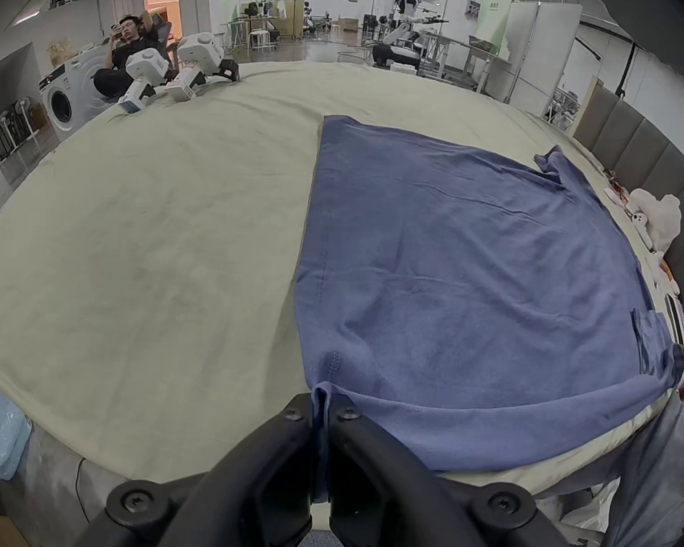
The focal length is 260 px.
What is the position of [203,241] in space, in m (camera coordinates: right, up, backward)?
(-0.122, 0.029, -0.206)

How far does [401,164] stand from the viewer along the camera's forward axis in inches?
12.11

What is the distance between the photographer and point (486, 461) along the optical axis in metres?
0.123

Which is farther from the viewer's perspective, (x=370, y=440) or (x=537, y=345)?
(x=537, y=345)

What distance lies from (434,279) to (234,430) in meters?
0.186

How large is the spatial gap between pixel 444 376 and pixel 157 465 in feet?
0.666

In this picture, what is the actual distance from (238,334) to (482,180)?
362 millimetres

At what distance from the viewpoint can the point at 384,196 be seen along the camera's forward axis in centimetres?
26.3

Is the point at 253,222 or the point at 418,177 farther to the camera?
the point at 418,177

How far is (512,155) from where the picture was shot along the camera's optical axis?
0.419 metres

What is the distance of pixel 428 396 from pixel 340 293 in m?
0.096

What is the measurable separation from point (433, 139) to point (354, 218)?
261mm

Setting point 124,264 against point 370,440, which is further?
point 124,264

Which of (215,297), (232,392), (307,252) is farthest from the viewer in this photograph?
(307,252)

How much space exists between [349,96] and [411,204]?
383 mm

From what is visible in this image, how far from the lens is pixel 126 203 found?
0.230 metres

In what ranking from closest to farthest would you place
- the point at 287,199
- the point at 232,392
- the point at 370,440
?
the point at 370,440
the point at 232,392
the point at 287,199

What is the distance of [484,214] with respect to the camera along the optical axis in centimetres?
27.4

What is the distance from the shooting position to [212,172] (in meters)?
0.267

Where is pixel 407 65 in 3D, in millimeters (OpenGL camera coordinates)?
(887, 2676, -2560)

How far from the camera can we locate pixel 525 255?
0.805 feet

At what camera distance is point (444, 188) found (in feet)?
0.955

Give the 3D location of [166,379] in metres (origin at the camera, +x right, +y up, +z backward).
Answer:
(-0.119, -0.072, -0.138)
